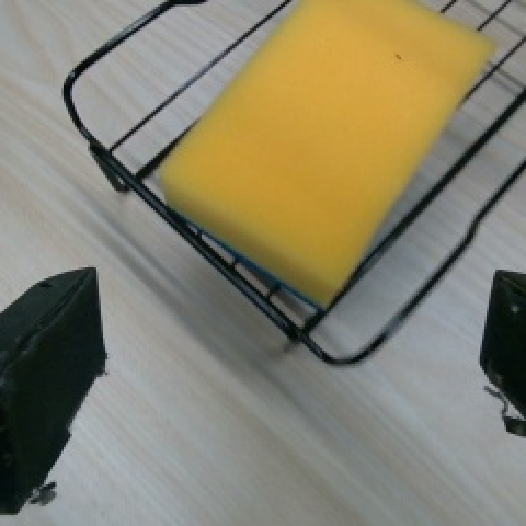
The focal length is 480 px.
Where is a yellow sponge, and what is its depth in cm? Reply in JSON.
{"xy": [286, 172], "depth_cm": 15.1}
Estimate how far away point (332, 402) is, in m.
0.193
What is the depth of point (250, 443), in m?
0.188
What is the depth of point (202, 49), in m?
0.249
